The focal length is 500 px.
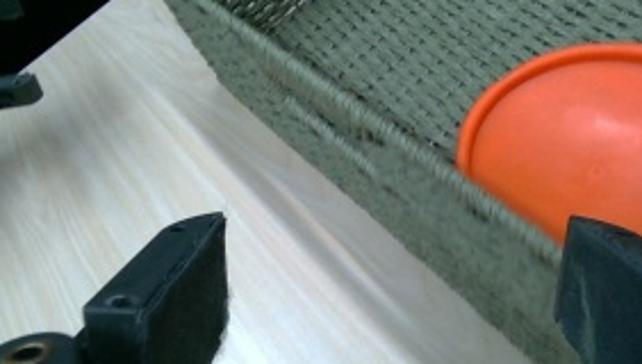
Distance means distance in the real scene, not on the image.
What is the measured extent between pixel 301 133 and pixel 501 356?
0.536 ft

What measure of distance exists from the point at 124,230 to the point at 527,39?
12.44 inches

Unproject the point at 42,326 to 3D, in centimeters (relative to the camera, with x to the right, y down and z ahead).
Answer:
(-19.7, 10.2, 35.2)

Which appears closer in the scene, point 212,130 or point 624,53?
point 624,53

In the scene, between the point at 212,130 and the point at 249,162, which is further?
the point at 212,130

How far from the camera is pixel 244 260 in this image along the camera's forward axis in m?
0.32

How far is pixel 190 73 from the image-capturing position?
0.44m

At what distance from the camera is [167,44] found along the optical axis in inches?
18.94

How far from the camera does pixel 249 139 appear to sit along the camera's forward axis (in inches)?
14.78

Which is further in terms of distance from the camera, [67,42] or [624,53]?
[67,42]

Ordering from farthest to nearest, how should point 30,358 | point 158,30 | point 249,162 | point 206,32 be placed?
point 158,30
point 249,162
point 206,32
point 30,358

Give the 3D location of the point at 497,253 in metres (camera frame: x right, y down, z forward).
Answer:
(0.061, 0.025, 0.168)

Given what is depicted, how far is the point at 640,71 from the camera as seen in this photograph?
0.27 meters

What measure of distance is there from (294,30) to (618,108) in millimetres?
251

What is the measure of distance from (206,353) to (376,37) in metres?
0.33

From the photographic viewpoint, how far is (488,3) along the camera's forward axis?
35.9cm

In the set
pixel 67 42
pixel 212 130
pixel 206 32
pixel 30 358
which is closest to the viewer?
pixel 30 358

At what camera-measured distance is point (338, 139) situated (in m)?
0.25

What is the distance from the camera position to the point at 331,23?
0.40 meters

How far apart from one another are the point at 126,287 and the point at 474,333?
214mm

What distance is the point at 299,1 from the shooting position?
41.8 cm

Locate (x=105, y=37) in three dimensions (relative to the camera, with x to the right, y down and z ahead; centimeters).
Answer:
(-22.1, -14.9, 52.8)

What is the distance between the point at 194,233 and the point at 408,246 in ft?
0.67
